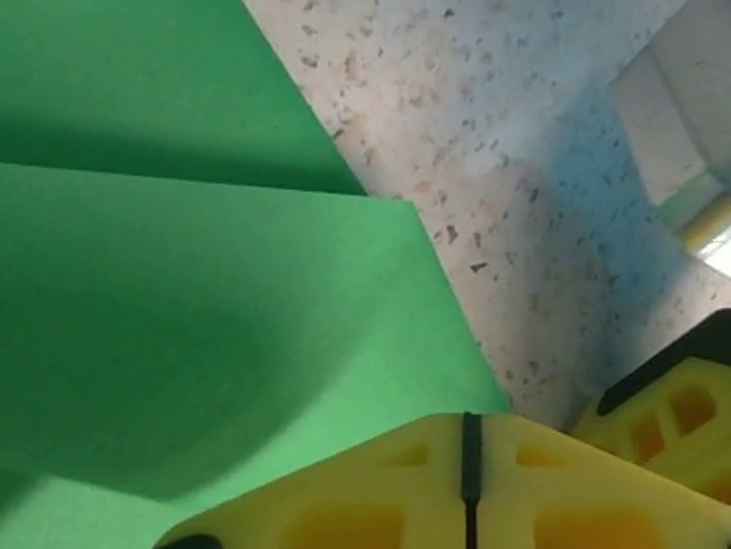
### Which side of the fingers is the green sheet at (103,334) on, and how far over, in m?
The arm's lateral step to align the jaws with the green sheet at (103,334) is 0.046 meters left.

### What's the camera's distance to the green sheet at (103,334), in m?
The range from the camera to the green sheet at (103,334) is 0.095 meters.

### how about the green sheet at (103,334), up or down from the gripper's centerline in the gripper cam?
Per the wrist feed, pointing the jaws at the green sheet at (103,334) needs a move up.

